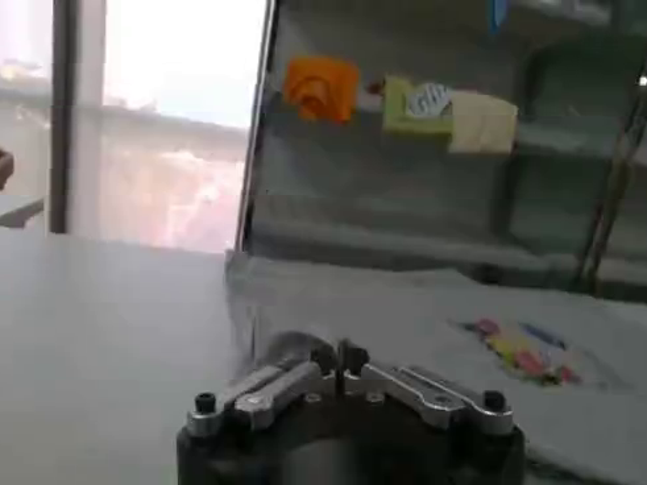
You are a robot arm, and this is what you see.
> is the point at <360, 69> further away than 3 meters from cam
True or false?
false
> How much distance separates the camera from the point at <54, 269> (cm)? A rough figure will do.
45 centimeters
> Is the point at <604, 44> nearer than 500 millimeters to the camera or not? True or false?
false
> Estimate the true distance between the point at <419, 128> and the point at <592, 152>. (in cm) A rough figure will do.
51 centimeters
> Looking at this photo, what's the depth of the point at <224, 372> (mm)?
328 millimeters
